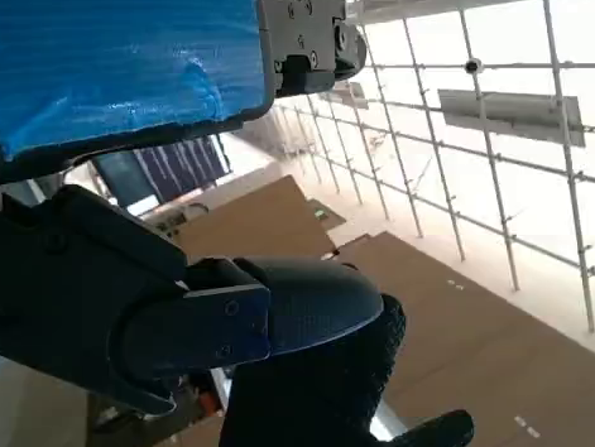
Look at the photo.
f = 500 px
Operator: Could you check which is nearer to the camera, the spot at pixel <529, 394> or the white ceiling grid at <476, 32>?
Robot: The spot at pixel <529, 394>.
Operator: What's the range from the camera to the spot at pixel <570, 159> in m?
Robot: Roughly 2.57 m.
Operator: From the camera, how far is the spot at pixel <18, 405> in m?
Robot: Roughly 2.07 m.
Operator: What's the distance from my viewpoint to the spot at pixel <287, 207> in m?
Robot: Roughly 3.91 m.
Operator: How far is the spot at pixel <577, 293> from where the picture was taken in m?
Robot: Roughly 2.85 m.
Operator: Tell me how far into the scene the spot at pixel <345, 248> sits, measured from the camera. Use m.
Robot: Roughly 3.52 m.
